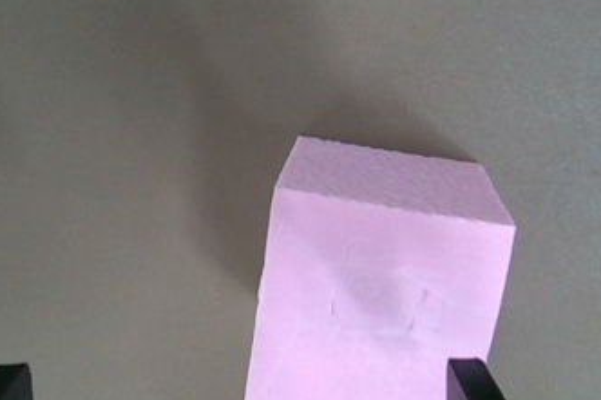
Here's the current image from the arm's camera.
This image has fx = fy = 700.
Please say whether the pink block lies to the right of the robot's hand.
yes
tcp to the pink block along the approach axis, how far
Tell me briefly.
9 millimetres.
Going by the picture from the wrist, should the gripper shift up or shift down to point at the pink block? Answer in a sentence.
That's a move up.
